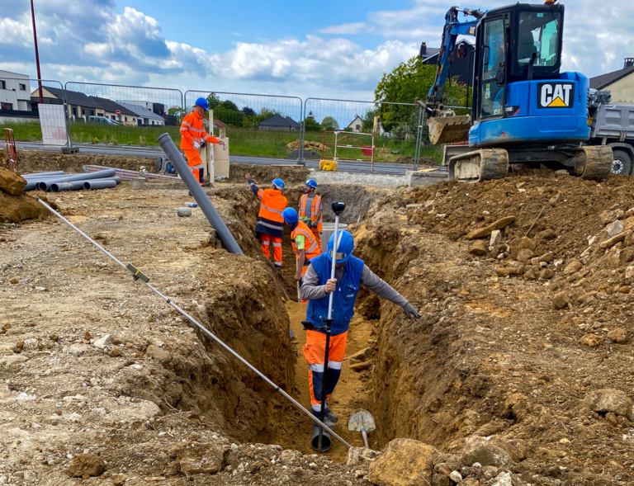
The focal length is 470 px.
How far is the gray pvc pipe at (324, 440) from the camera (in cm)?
491.0
